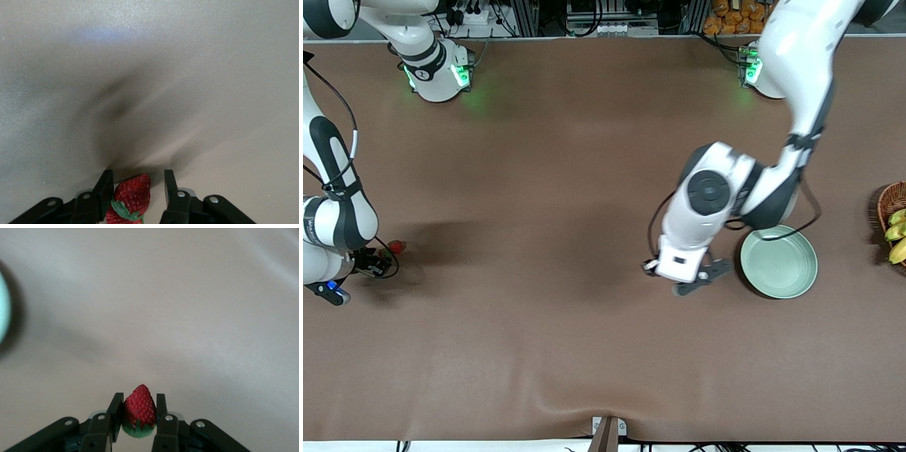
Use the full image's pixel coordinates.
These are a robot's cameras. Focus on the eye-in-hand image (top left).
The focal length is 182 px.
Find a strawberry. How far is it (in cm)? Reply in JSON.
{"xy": [136, 194], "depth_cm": 14.7}
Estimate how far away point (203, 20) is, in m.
0.12
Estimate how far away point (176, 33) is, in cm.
12.4
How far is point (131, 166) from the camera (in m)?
0.16
